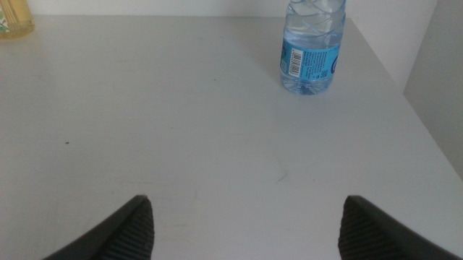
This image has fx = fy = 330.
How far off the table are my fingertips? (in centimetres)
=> ~12.1 cm
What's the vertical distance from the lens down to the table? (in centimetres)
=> ~22.1 cm
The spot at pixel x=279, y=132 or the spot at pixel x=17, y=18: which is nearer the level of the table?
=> The spot at pixel x=279, y=132
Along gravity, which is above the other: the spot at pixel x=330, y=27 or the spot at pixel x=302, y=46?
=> The spot at pixel x=330, y=27
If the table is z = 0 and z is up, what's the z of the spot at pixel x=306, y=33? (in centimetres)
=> ~7.7 cm
